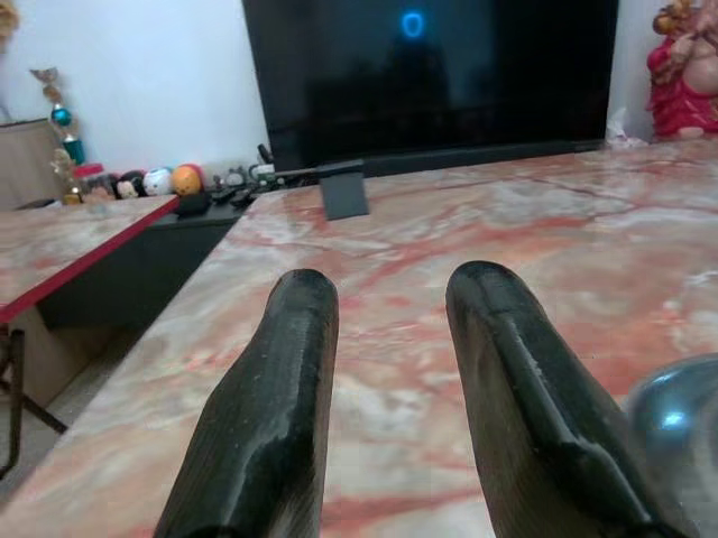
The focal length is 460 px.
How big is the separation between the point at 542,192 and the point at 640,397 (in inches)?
19.09

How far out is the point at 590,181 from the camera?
68.9 centimetres

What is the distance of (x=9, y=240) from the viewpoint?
834 millimetres

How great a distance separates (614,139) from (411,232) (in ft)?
3.716

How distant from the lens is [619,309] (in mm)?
367

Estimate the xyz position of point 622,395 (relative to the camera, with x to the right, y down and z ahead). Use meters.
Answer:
(0.164, 0.079, 0.283)

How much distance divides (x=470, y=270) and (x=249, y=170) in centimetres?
163.4

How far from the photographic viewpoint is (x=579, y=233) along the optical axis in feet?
1.695

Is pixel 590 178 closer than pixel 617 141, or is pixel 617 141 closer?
pixel 590 178

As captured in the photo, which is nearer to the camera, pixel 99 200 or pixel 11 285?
pixel 11 285

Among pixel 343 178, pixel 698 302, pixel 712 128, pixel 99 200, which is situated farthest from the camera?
pixel 99 200

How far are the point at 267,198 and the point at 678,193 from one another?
0.660 metres

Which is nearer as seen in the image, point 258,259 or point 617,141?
point 258,259

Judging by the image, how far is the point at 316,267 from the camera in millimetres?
531

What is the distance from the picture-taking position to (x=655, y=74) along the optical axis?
1267 mm

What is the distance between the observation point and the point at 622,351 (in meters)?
0.320

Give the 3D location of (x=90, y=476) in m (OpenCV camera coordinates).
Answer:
(-0.172, 0.132, 0.285)

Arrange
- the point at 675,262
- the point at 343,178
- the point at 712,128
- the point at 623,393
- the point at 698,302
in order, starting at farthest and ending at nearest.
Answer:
the point at 712,128
the point at 343,178
the point at 675,262
the point at 698,302
the point at 623,393

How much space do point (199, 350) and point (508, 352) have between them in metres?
0.377

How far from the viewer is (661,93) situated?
1.300 m

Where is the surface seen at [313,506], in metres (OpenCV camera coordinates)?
(-0.007, 0.035, 0.066)

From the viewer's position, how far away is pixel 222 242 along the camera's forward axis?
0.663 metres

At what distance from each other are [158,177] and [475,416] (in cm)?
173.2
